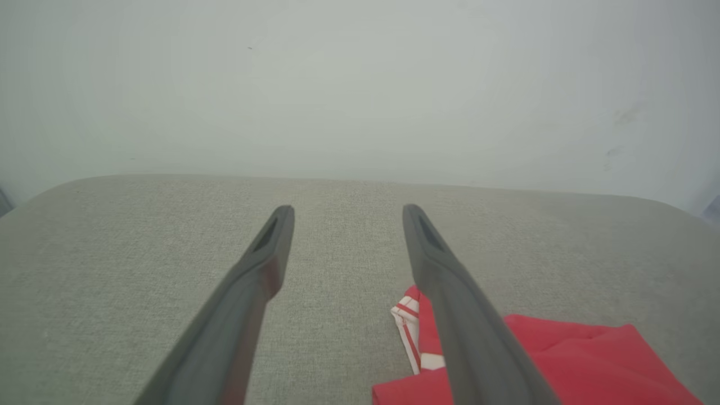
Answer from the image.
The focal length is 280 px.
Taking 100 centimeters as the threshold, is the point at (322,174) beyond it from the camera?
No.
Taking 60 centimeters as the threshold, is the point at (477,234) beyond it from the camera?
No.
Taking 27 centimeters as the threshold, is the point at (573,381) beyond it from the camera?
No.
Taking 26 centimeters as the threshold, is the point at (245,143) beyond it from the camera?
Yes.
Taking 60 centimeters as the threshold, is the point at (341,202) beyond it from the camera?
No.
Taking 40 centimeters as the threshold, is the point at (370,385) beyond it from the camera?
No.
